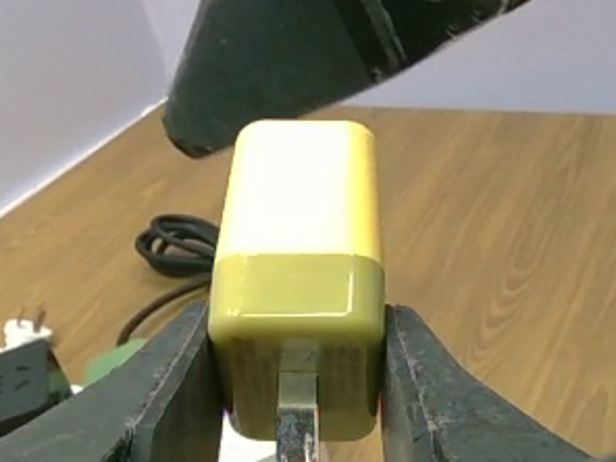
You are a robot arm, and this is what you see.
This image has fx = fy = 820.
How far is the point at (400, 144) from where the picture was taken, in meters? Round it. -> 0.76 meters.
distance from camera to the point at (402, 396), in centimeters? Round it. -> 10 centimeters.
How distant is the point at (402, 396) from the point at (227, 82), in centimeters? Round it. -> 11 centimeters.
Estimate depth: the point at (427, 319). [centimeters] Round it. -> 53 centimeters.
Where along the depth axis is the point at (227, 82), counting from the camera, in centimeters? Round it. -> 19 centimeters.
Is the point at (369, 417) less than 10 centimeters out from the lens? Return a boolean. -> False
